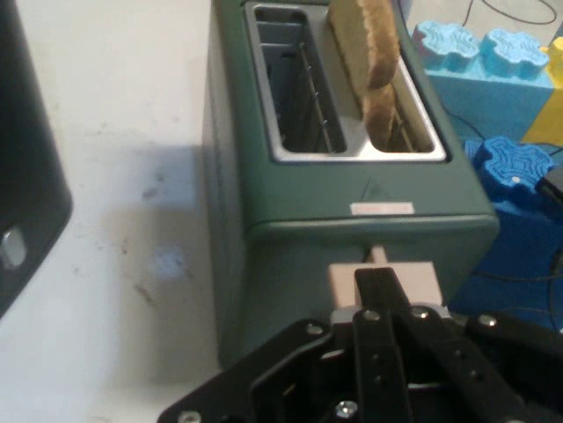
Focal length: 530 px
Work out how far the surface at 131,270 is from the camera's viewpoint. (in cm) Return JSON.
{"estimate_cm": 37.0}
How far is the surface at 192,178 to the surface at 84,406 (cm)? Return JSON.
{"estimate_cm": 19.1}
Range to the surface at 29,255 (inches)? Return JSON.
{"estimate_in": 13.3}
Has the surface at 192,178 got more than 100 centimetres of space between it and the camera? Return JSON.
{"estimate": false}
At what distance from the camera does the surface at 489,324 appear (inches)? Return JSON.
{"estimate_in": 5.4}
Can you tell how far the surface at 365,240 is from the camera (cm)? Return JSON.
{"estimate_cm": 22.8}
